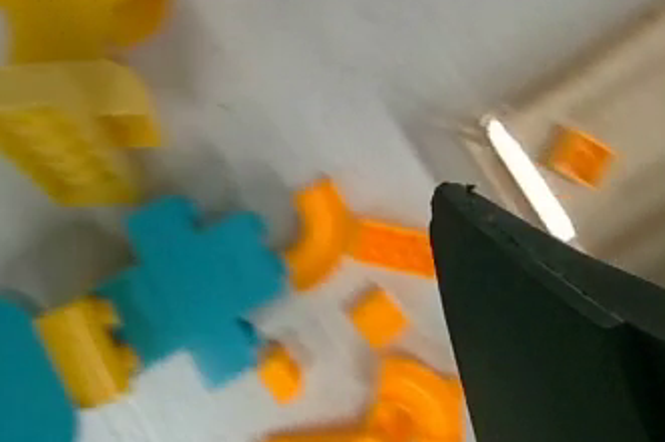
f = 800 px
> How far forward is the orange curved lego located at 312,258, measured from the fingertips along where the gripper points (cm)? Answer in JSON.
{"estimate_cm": 5.9}
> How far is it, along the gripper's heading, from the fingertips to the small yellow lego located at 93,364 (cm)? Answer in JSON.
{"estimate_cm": 1.3}
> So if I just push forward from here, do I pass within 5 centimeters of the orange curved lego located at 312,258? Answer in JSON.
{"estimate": false}
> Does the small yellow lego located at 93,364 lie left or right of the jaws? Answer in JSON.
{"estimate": "left"}
